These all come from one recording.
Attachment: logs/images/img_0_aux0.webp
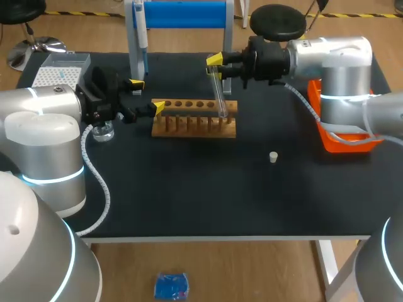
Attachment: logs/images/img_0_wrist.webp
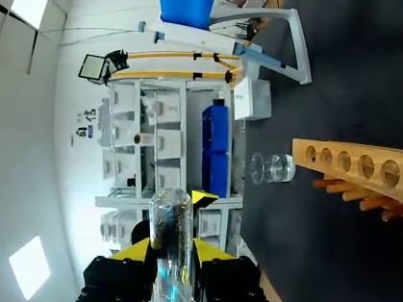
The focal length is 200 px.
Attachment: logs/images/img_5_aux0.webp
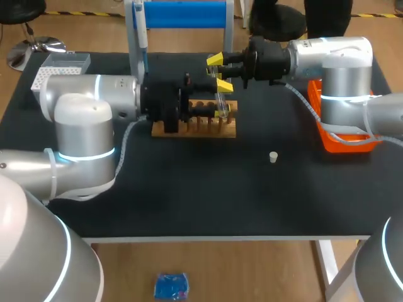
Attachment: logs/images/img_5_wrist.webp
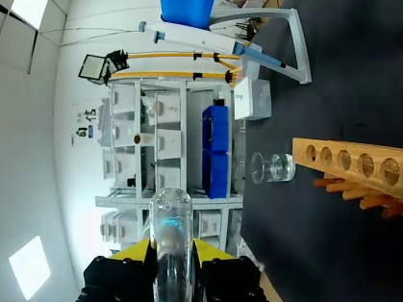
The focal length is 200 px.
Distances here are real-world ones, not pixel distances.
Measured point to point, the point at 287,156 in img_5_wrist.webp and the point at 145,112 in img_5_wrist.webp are 69.5 inches apart.
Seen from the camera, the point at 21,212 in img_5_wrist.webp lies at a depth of 55.2 inches.
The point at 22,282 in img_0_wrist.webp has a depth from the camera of 43.6 inches.
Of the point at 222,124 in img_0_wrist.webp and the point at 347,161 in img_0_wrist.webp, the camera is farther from the point at 222,124 in img_0_wrist.webp.
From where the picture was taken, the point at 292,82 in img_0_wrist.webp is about 15.4 inches away.
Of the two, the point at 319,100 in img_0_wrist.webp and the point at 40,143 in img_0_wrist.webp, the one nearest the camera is the point at 319,100 in img_0_wrist.webp.
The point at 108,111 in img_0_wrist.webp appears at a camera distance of 86.8 inches.
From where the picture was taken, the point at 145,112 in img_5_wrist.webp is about 77.4 inches away.
